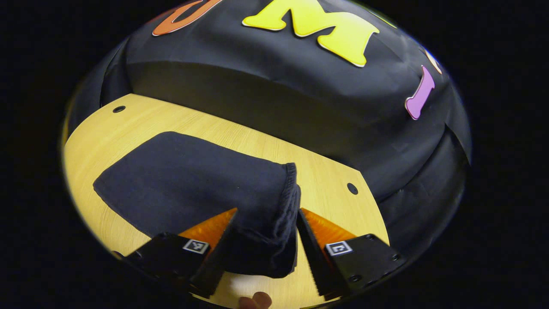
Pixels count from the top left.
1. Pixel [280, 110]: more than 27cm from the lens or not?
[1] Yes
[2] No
[1] Yes
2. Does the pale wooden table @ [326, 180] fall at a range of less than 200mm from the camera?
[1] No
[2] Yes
[1] No
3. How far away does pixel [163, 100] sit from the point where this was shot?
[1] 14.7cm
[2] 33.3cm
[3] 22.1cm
[2] 33.3cm
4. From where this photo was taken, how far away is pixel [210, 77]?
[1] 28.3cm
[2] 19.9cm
[1] 28.3cm
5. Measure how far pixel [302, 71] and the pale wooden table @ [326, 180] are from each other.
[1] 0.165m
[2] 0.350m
[2] 0.350m
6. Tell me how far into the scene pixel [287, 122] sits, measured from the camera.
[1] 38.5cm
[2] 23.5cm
[1] 38.5cm
